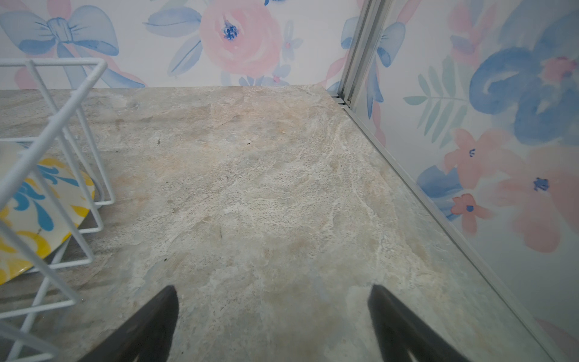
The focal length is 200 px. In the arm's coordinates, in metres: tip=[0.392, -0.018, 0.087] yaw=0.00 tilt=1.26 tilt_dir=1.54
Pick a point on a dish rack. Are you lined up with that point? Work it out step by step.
Dish rack: pixel (57, 131)
Spot straight below the gripper: (262, 334)
Gap right in the image ≈ -0.107 m
Gap up in the image ≈ 0.056 m
Image right, in the arm's axes = (cos(yaw), sin(yaw)) = (cos(0.00), sin(0.00)) = (1.000, 0.000)
Image up, in the arm's axes = (-sin(yaw), cos(yaw)) = (0.000, 1.000)
Move = gap right * image right + gap up * image up = -0.107 * (1.000, 0.000) + 0.056 * (0.000, 1.000) = (-0.107, 0.056) m
Target = tip + move = (0.392, -0.018) + (-0.107, 0.056) = (0.285, 0.038) m
Distance to move = sqrt((-0.107)^2 + 0.056^2) = 0.121 m
Lined up (within 0.02 m)? 0.121 >= 0.02, so no
